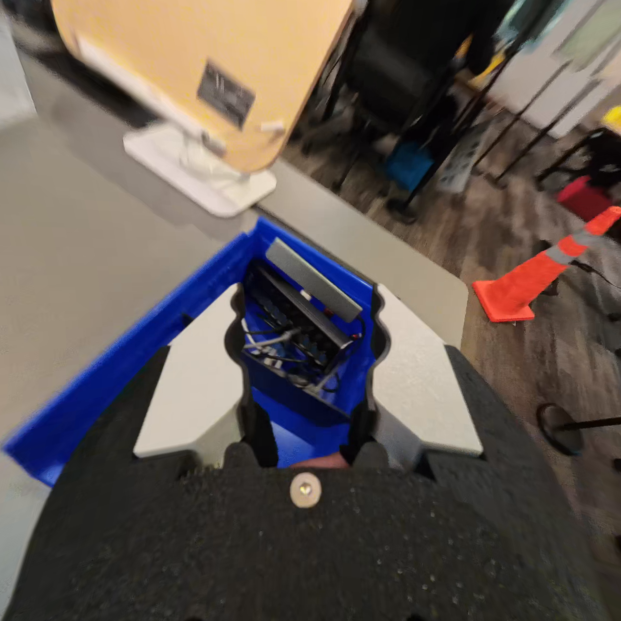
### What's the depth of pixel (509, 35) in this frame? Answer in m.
1.12 m

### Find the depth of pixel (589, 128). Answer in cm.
453 cm

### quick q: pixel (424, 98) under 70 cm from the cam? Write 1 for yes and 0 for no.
0

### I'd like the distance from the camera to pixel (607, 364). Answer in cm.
175 cm

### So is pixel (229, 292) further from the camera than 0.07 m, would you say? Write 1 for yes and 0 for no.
1

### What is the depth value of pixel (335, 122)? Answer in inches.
90 in

